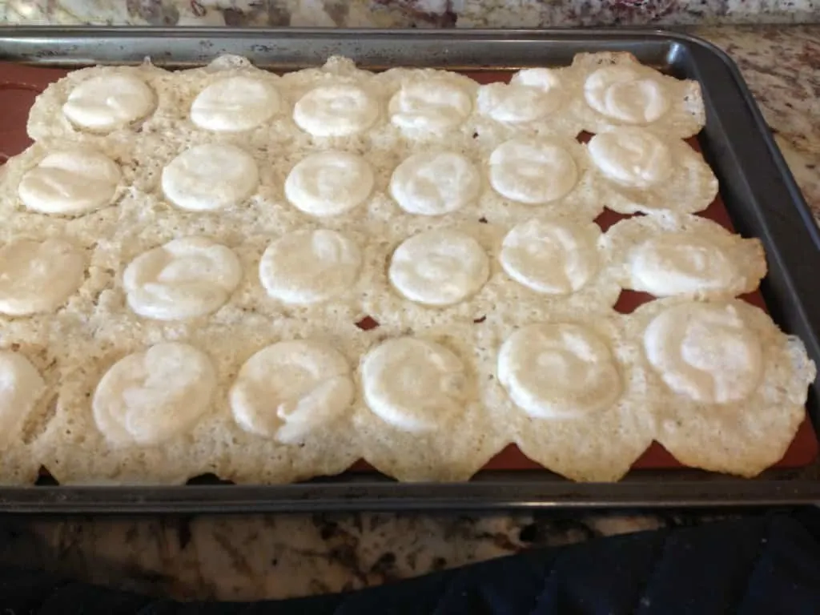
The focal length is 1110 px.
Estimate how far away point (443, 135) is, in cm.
45.0
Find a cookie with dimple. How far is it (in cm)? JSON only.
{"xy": [720, 382], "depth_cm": 37.1}
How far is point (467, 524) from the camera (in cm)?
34.4
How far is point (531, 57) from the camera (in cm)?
48.4
